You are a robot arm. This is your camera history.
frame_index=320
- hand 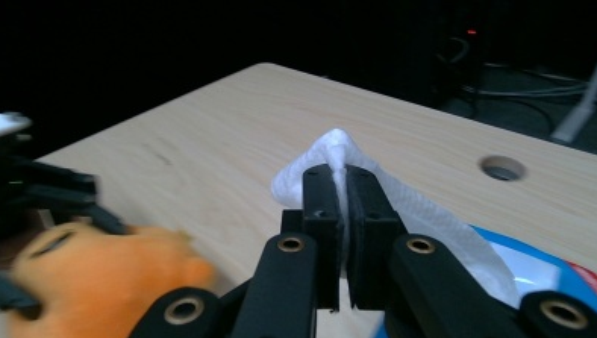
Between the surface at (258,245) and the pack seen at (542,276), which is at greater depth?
The surface at (258,245).
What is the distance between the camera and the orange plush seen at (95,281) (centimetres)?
About 20.2 centimetres.
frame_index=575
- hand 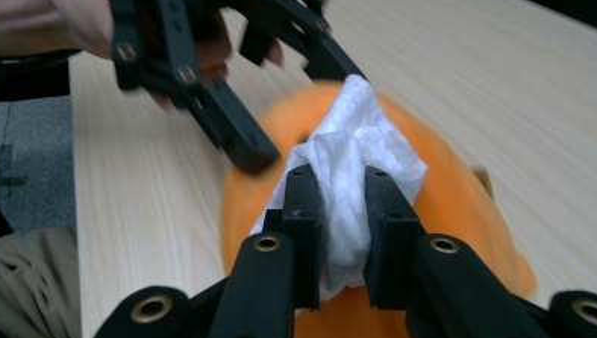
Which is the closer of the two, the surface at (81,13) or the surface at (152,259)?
The surface at (81,13).
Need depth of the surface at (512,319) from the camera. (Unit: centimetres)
About 4.8 centimetres.
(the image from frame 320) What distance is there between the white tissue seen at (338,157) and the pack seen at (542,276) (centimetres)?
About 15.9 centimetres.
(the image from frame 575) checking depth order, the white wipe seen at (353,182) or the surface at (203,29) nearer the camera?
The white wipe seen at (353,182).
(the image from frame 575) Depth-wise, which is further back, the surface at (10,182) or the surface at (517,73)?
The surface at (10,182).
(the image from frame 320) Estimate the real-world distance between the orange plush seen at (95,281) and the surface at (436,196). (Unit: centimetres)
About 31.7 centimetres.
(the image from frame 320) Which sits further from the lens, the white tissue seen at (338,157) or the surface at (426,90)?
The surface at (426,90).
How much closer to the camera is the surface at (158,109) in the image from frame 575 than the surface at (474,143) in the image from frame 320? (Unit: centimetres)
12.3 centimetres.
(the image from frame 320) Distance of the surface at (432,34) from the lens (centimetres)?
About 150.5 centimetres.
